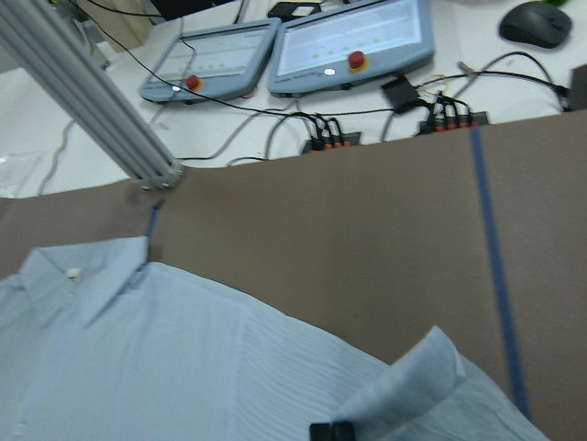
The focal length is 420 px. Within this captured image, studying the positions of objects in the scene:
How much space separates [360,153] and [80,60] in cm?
31.7

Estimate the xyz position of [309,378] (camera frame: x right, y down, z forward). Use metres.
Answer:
(0.013, 0.139, 0.368)

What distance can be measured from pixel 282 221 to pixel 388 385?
12.28 inches

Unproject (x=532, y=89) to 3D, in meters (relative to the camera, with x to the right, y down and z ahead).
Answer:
(0.338, -0.184, 0.602)

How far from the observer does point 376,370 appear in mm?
354

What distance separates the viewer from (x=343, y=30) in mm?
790

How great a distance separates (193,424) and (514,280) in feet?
0.999

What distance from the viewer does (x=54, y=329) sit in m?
0.506

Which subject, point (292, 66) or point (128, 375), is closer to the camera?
point (128, 375)

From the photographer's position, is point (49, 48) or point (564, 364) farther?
point (49, 48)

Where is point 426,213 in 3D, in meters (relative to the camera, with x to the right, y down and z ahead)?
(0.131, -0.006, 0.425)

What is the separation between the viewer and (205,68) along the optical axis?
89.0 centimetres

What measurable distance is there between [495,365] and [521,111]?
1.317ft

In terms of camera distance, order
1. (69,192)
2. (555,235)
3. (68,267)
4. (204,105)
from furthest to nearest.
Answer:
(204,105), (69,192), (68,267), (555,235)

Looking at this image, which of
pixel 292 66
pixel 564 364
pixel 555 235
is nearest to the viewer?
pixel 564 364

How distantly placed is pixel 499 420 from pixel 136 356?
1.130 feet

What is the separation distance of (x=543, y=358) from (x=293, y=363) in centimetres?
20.0

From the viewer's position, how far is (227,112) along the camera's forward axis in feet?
2.713

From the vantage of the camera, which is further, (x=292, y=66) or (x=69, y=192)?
(x=292, y=66)

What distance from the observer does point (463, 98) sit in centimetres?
63.5

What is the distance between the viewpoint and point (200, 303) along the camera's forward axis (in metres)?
0.454

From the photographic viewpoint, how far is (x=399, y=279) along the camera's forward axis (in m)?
0.393

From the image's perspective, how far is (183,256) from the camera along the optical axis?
503 mm
